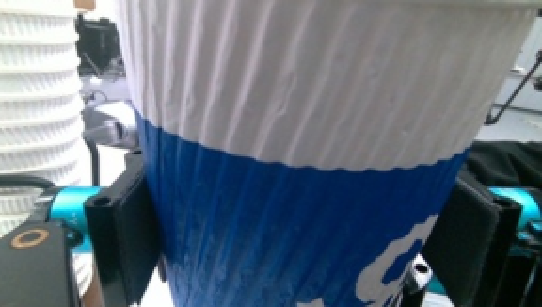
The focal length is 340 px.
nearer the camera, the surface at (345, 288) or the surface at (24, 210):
the surface at (345, 288)
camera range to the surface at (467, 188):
0.082 metres
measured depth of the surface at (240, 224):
0.062 metres
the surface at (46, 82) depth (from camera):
0.186 metres
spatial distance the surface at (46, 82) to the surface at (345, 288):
0.196 metres
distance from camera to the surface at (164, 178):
0.066 metres
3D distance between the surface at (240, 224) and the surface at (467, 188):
0.056 metres
